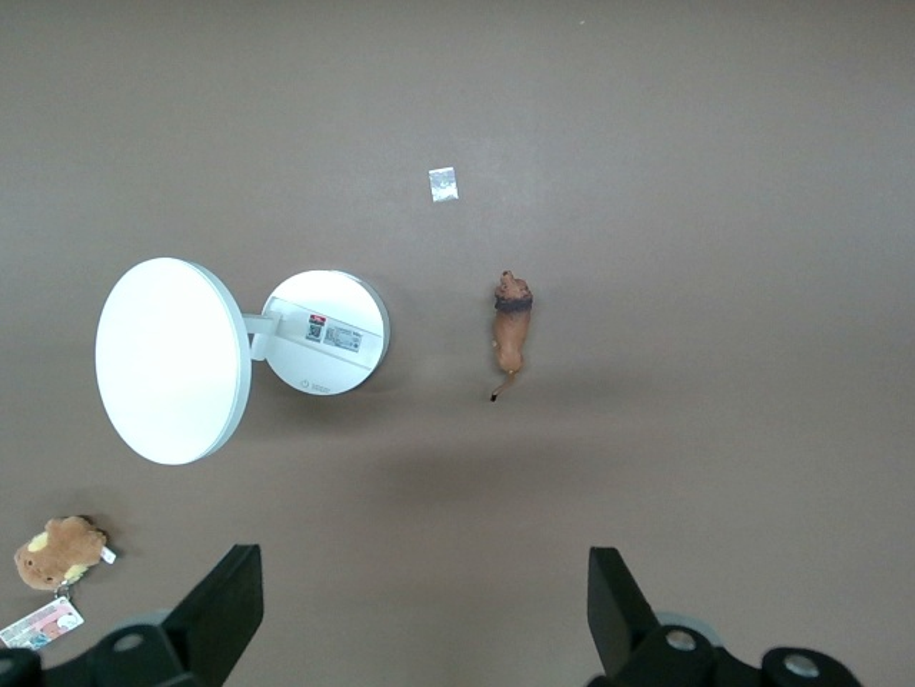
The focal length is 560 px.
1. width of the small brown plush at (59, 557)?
5.6 centimeters.
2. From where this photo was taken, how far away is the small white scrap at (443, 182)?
52.7 centimeters.
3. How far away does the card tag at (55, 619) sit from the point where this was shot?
58.4 centimeters.
